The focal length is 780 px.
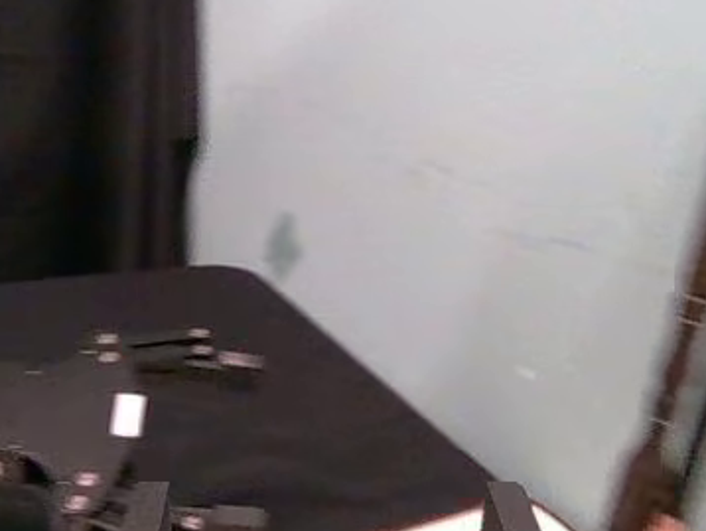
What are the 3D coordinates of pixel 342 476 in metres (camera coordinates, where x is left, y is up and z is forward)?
(0.008, -0.136, 0.503)

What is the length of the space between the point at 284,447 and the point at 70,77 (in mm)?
551

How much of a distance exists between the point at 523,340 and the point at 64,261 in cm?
63.5

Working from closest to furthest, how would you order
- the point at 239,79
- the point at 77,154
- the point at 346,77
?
the point at 346,77 < the point at 239,79 < the point at 77,154

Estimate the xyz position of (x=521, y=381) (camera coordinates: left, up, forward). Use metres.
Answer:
(-0.107, -0.075, 0.510)

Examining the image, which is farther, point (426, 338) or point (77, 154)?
point (77, 154)

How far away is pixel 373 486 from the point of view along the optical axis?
497mm

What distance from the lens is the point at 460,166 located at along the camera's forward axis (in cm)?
53.9

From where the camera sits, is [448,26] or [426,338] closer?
[448,26]

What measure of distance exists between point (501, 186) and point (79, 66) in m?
0.571

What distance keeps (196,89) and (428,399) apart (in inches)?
19.60

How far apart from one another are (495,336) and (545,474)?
0.092 metres

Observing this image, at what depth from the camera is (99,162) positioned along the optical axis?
0.918 metres

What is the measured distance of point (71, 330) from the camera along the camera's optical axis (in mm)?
654

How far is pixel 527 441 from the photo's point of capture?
50.9 cm

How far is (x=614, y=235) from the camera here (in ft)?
1.437

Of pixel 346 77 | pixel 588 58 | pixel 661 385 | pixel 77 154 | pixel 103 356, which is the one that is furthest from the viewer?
pixel 77 154

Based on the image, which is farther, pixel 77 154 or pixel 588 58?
pixel 77 154

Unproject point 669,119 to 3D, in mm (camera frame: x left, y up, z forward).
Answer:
(-158, 73, 402)

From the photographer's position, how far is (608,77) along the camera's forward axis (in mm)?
429

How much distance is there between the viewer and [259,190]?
0.797 metres

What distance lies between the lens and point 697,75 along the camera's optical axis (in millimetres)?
387

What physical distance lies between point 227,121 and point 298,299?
0.752ft
